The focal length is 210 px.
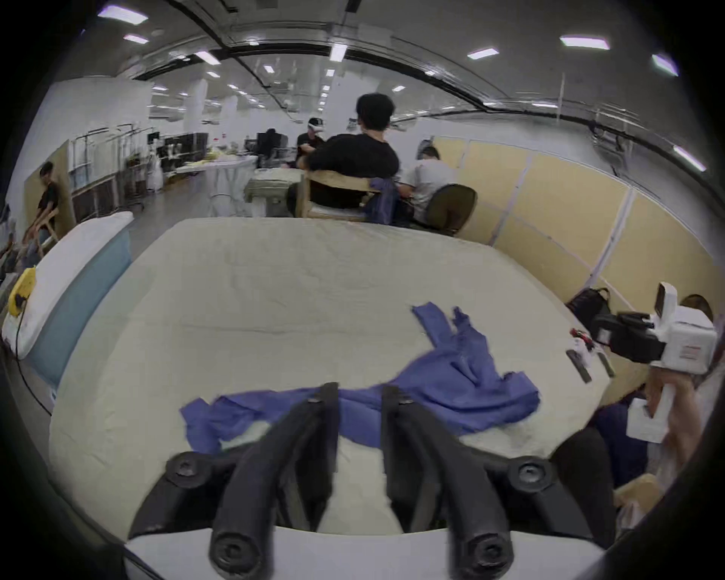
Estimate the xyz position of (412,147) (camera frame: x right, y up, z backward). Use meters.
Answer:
(0.860, 2.474, -3.098)

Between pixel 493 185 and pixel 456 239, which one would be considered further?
pixel 493 185

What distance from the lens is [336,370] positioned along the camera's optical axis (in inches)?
14.98

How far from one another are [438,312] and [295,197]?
1359 millimetres

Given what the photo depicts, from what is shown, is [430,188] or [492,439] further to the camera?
[430,188]

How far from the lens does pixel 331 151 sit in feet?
3.03

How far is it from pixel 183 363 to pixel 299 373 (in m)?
0.23

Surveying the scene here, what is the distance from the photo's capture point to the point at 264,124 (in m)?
4.90

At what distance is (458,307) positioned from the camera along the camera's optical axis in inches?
24.46

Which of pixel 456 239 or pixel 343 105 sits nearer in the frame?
pixel 456 239

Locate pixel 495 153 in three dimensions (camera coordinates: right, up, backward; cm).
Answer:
(136.8, 141.7, -163.2)

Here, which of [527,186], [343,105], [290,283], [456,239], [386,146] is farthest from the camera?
[343,105]

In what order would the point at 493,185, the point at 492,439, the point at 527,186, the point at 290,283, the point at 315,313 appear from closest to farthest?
the point at 492,439 < the point at 315,313 < the point at 290,283 < the point at 527,186 < the point at 493,185

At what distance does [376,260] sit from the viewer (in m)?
0.76

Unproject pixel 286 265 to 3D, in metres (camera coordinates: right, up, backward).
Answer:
(-0.228, 0.078, -0.616)

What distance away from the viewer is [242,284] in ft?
1.67

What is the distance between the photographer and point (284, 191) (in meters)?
1.71

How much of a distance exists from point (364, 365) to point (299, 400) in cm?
14.7

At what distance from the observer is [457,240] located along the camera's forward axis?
1.20 meters

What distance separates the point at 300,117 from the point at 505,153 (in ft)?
20.79

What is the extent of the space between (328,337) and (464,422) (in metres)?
0.32

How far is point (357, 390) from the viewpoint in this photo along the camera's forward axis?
13.80 inches

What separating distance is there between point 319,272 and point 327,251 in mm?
141
